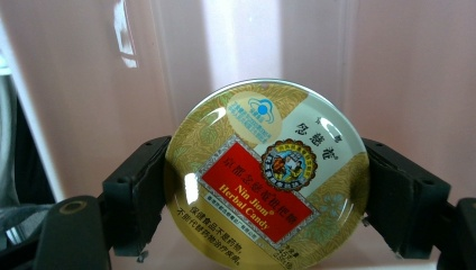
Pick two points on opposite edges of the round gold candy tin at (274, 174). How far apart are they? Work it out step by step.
Physical size ≈ 6.3 cm
Opposite edges: (166, 174), (367, 174)
Apparent size = 367 - 166 = 201 px
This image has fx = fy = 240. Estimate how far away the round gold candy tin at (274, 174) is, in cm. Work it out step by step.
Distance from the camera = focal length * physical size / apparent size = 240 * 6.3 / 201 = 7.5 cm
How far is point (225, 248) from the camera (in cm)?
8.3
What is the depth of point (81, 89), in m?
0.198
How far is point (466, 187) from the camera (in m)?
0.228
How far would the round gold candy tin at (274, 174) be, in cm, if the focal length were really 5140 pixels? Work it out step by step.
Distance from the camera = focal length * physical size / apparent size = 5140 * 6.3 / 201 = 161.1 cm
